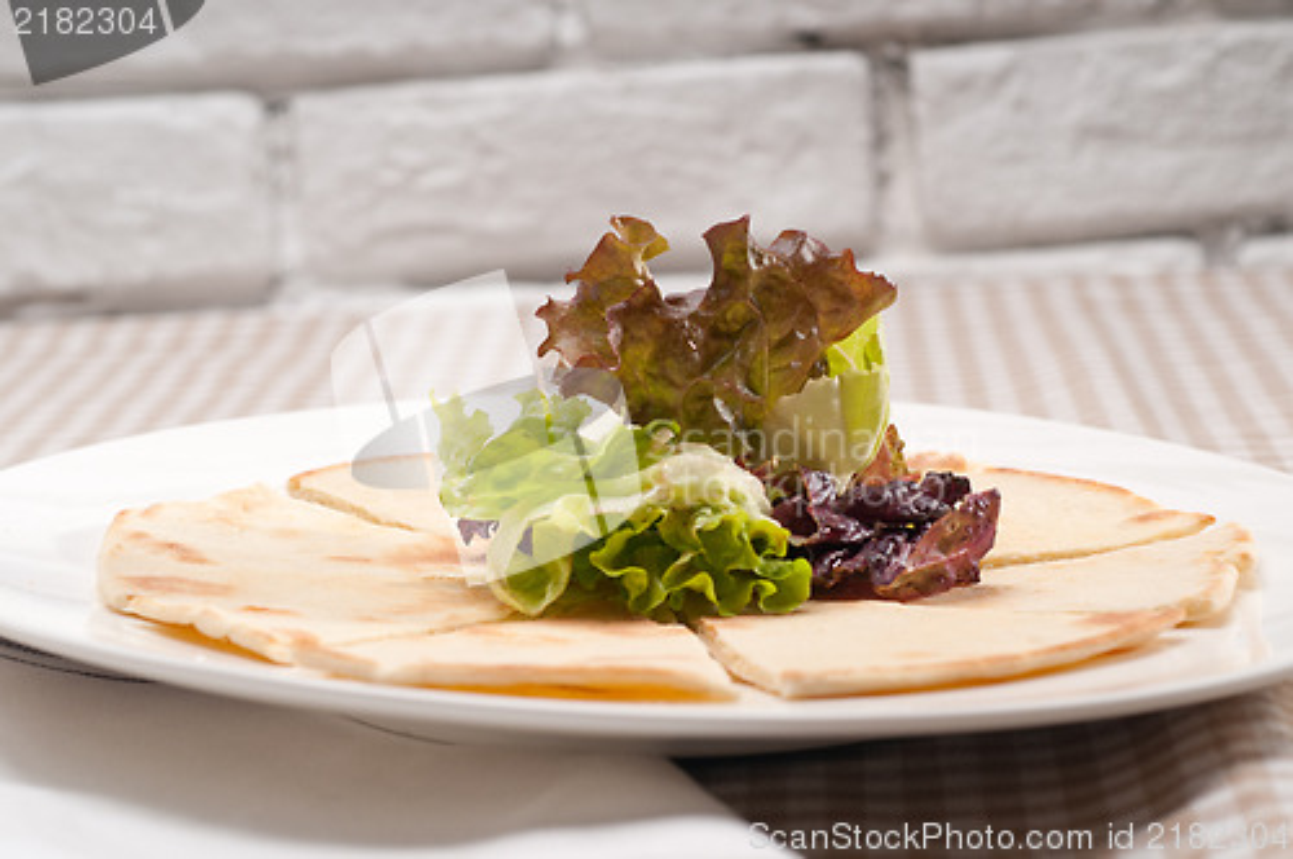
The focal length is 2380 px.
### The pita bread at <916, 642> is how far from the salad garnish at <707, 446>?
Estimated: 7.9 cm.

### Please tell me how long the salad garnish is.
Estimated 12.3 cm.

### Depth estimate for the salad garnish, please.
It's about 51.9 cm away.

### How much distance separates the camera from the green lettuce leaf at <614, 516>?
I'd estimate 50.2 cm.

